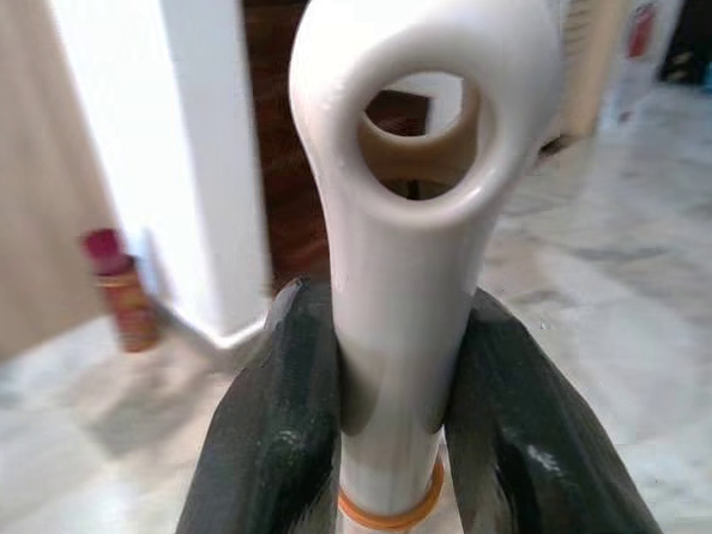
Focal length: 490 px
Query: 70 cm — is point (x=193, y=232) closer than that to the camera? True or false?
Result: false
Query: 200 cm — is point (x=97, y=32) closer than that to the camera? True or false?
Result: true
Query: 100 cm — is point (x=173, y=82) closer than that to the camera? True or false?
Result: true
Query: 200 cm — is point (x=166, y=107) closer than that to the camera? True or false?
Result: true
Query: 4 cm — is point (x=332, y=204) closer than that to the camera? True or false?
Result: false
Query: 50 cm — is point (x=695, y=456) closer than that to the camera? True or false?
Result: false
